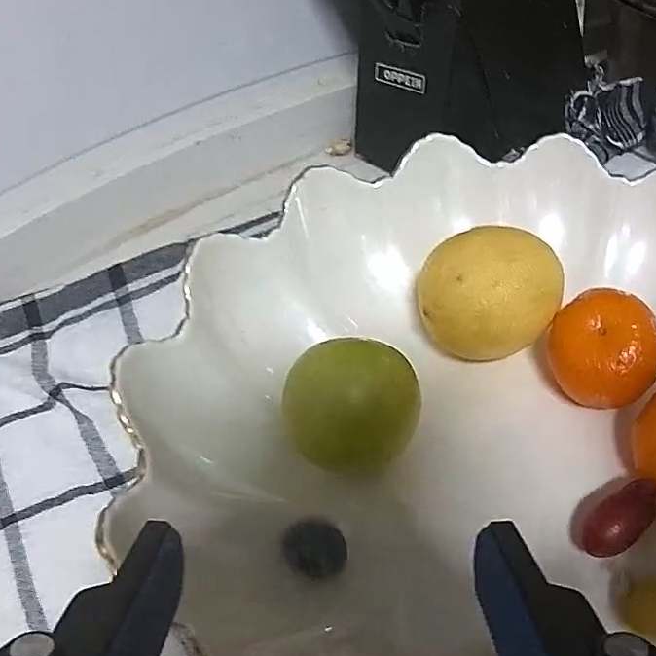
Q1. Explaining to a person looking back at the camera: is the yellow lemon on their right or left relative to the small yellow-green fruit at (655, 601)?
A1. right

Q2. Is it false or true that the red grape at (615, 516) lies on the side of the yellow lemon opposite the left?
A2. true

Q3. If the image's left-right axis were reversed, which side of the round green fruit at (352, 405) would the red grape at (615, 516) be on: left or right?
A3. left

